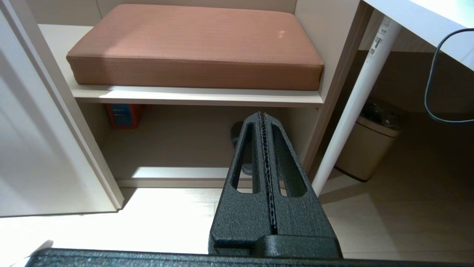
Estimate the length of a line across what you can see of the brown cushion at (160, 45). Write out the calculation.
Actual span ≈ 65.9 cm
Edges: (77, 43), (314, 49)
Span in pixels = √((314 − 77)² + (49 − 43)²) = 237 px
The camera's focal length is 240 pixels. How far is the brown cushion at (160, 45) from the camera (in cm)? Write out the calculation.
Distance from the camera = focal length × actual span ÷ span in pixels = 240 × 65.9 ÷ 237 = 66.7 cm
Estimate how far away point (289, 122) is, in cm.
97.9
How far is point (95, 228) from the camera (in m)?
0.797
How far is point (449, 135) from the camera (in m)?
1.202
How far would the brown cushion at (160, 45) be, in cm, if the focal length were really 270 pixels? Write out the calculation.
Distance from the camera = focal length × actual span ÷ span in pixels = 270 × 65.9 ÷ 237 = 75.1 cm
